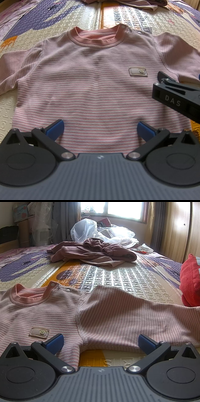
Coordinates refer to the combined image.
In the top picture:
**If I'm looking through this camera, how far away is the striped pink shirt at (91, 86)?
(A) 5 centimeters
(B) 3 centimeters
(C) 18 centimeters
(D) 10 centimeters**
C

**What depth would a depth sensor at the camera report for pixel (178, 12)?
(A) 32 centimeters
(B) 21 centimeters
(C) 76 centimeters
(D) 49 centimeters**
A

**What's the camera's distance to pixel (16, 31)?
(A) 29 centimeters
(B) 49 centimeters**
A

**how about pixel (6, 124), is it farther than 10 centimeters from the camera
(A) No
(B) Yes**
B

**What is the distance between the camera and pixel (116, 25)?
(A) 11 centimeters
(B) 22 centimeters**
B

